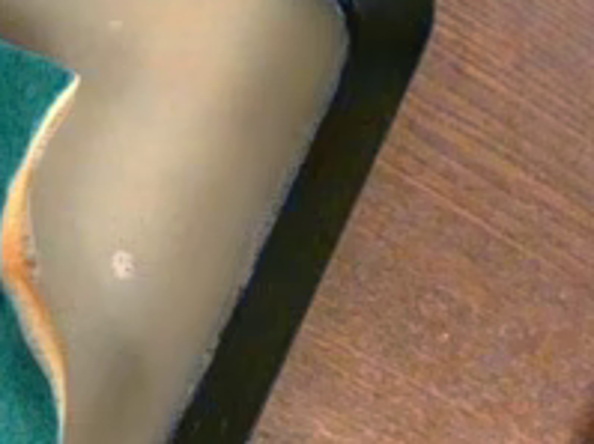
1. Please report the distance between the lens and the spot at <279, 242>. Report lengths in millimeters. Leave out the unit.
271
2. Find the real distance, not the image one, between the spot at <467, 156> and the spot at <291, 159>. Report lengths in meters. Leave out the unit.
0.062
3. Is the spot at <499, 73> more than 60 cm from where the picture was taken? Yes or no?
No.
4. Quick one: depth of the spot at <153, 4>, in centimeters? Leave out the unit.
27.5
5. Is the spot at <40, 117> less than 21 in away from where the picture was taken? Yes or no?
Yes.
